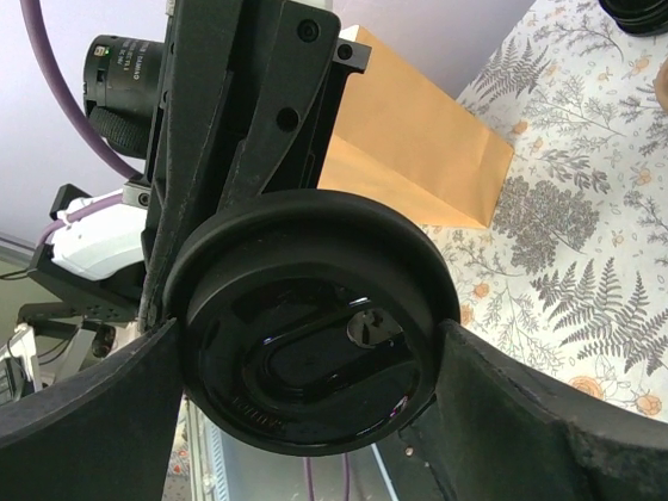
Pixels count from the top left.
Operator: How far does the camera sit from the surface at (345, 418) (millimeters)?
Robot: Around 149 millimetres
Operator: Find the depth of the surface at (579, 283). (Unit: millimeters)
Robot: Around 536 millimetres
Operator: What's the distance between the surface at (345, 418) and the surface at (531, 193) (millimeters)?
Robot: Around 541 millimetres
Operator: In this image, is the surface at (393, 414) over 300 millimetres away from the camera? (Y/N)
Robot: N
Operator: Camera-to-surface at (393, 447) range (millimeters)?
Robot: Around 637 millimetres
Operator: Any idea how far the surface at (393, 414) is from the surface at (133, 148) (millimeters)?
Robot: Around 211 millimetres
